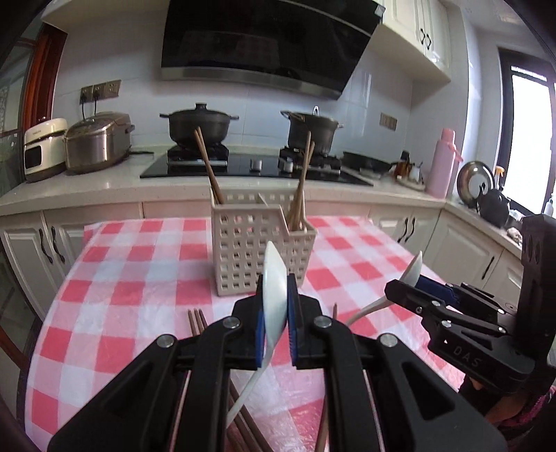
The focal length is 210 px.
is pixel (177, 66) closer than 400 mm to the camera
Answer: No
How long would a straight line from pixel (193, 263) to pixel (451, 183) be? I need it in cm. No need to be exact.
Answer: ~137 cm
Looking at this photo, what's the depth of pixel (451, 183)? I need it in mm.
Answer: Depth: 947 mm.
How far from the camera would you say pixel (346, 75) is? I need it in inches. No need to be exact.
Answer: It's roughly 33 in from the lens.
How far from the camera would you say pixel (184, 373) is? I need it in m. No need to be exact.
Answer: About 0.06 m from the camera.
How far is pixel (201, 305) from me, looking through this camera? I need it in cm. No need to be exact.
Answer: Roughly 29 cm from the viewpoint.
